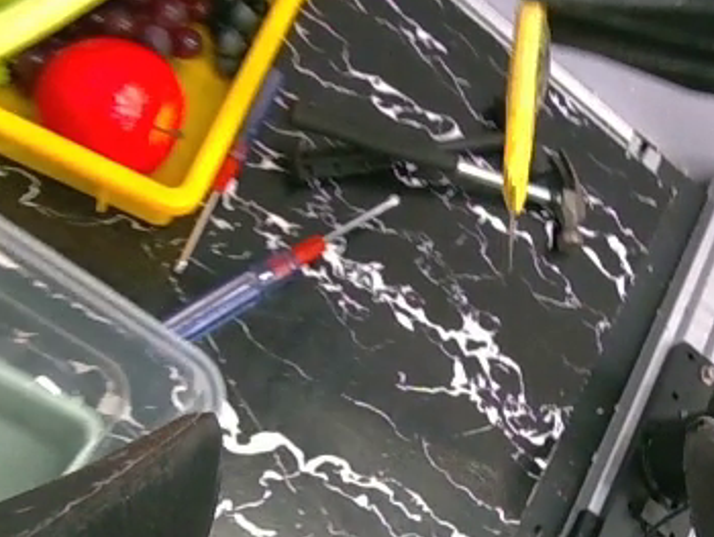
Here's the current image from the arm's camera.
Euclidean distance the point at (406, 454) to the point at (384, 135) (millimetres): 216
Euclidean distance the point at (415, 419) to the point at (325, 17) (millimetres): 309
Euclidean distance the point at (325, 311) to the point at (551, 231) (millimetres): 203
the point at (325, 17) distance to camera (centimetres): 61.8
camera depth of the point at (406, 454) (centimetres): 51.1
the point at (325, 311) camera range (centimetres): 53.0
